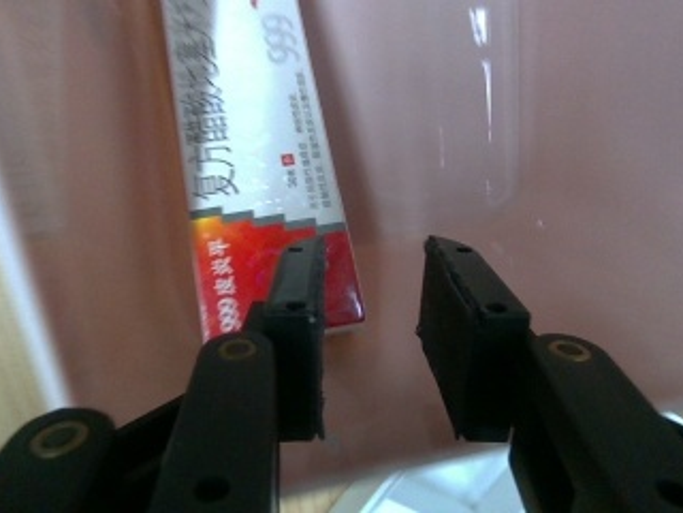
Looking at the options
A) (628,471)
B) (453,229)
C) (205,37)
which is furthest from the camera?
(453,229)

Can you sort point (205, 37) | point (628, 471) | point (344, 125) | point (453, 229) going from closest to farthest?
1. point (628, 471)
2. point (205, 37)
3. point (344, 125)
4. point (453, 229)

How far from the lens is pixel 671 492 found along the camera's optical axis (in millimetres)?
49

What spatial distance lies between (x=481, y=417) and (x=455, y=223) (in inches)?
5.68

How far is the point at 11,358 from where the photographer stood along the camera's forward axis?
0.198 meters

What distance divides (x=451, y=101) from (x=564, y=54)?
0.165 ft

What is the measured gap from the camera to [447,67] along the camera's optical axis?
0.195 m

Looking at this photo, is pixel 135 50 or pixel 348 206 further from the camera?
pixel 348 206

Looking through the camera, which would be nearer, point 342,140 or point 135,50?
point 135,50

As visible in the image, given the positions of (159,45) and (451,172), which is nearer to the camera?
(159,45)

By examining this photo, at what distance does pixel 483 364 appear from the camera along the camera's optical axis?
7.7 centimetres

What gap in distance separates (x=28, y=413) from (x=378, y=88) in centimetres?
21.2

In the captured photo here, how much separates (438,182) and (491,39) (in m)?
0.062

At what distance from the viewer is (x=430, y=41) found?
19.0 cm

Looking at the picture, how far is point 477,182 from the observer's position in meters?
0.212

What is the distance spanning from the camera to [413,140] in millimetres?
201

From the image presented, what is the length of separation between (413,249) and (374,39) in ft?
0.293

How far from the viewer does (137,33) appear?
0.165 metres

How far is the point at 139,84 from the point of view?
0.169m

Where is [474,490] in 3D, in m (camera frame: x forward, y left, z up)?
(0.266, -0.076, -0.133)

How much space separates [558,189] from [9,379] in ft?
0.852

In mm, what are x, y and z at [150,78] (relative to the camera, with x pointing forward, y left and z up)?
(170, 71, 66)

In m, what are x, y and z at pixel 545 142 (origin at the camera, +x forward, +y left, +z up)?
(0.209, -0.091, 0.051)
